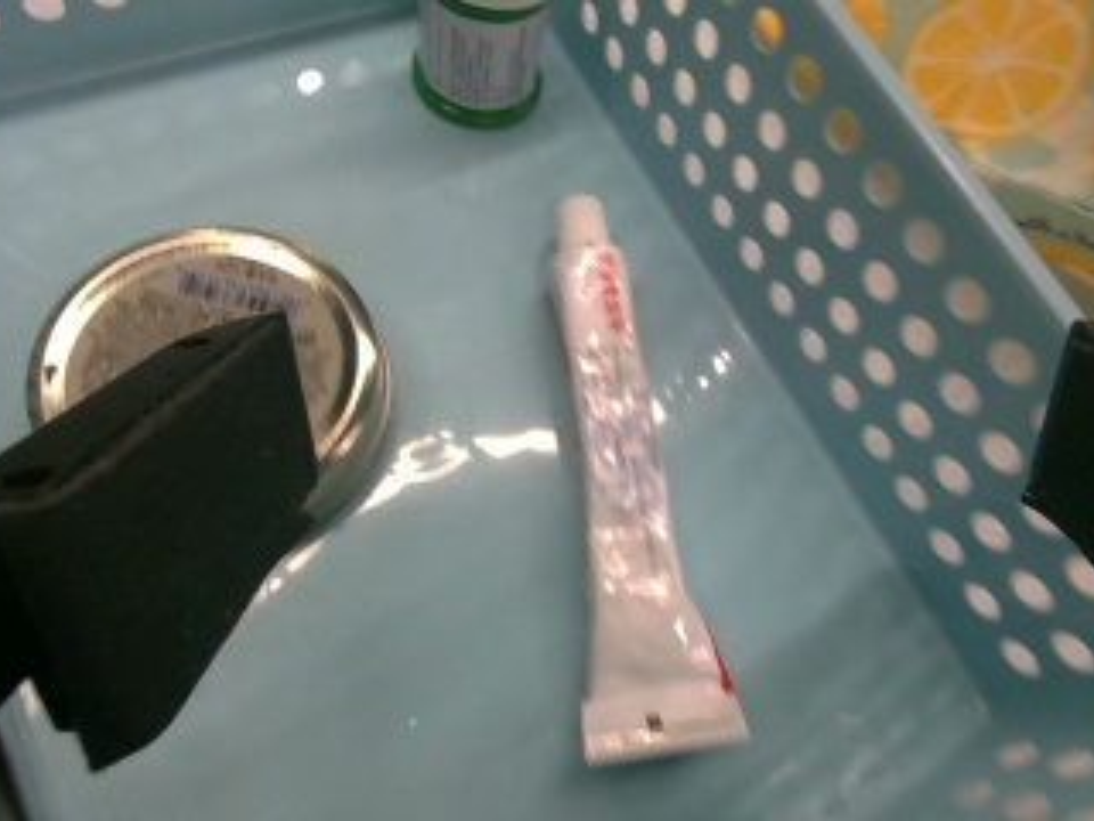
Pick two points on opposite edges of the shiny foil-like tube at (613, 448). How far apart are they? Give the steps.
True size ≈ 13.8 cm
Endpoints: (569, 196), (668, 755)
Size in the image = sqrt((668 - 569)^2 + (755 - 196)^2) = 568 px
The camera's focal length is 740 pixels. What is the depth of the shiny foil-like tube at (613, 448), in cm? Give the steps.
Distance from the camera = focal length * true size / size in the image = 740 * 13.8 / 568 = 18.0 cm
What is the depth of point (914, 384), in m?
0.167
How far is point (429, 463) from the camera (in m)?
0.181
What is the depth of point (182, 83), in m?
0.207
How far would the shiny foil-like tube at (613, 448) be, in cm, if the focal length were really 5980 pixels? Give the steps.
Distance from the camera = focal length * true size / size in the image = 5980 * 13.8 / 568 = 145.3 cm
